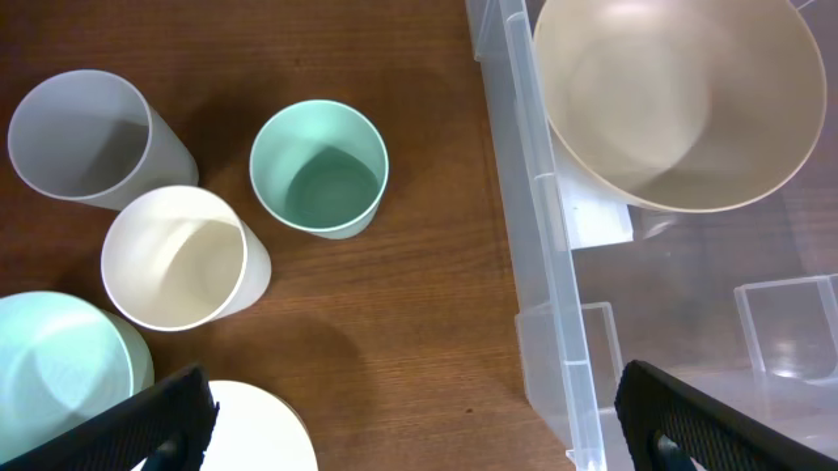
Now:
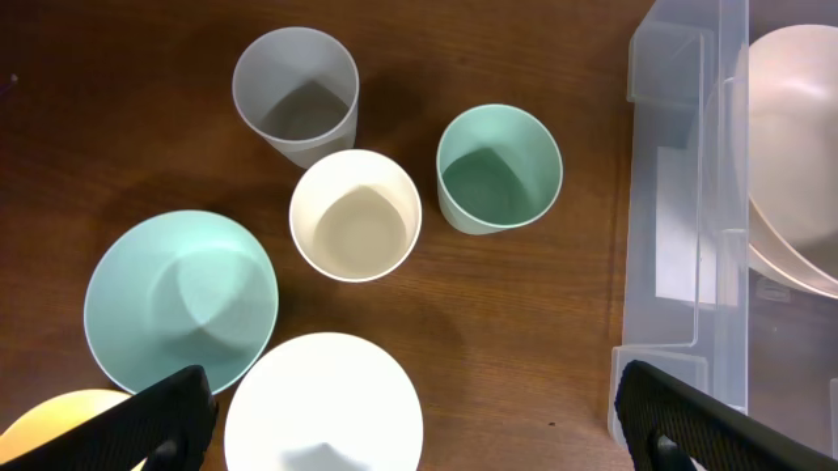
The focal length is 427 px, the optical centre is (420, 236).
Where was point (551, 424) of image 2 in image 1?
[469, 411]
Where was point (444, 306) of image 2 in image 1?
[331, 320]
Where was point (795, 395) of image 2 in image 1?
[703, 313]
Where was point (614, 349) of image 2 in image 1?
[516, 318]
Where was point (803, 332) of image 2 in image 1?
[698, 249]
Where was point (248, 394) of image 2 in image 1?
out of view
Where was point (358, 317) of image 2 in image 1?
[241, 355]
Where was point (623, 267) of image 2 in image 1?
[507, 231]
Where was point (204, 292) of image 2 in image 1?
[71, 373]
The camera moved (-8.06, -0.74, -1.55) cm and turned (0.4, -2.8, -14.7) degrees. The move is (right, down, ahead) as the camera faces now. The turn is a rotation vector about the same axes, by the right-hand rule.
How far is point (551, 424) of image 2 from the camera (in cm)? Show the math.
In image 1: (469, 411)
Lens distortion: small
With the camera's turn undone = (469, 411) rotated by (-0.4, 2.8, 14.7) degrees = (443, 425)
Disparity in x = 443 − 551 = -108 px
Pixels from centre = 443 − 420 = 23 px
Depth = (focal length × move right − pixels from centre × move ahead) ÷ disparity = (427 × (-8.06) − 23 × (-1.55)) ÷ (-108) = (-3441.62 − (-35.65)) ÷ (-108) = -3405.97 ÷ (-108) = 31.5 cm
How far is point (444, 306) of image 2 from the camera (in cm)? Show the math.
In image 1: (331, 320)
Lens distortion: small
With the camera's turn undone = (331, 320) rotated by (-0.4, 2.8, 14.7) degrees = (334, 300)
Disparity in x = 334 − 444 = -110 px
Pixels from centre = 334 − 420 = -86 px
Depth = (focal length × move right − pixels from centre × move ahead) ÷ disparity = (427 × (-8.06) − (-86) × (-1.55)) ÷ (-110) = (-3441.62 − 133.3) ÷ (-110) = -3574.92 ÷ (-110) = 32.5 cm
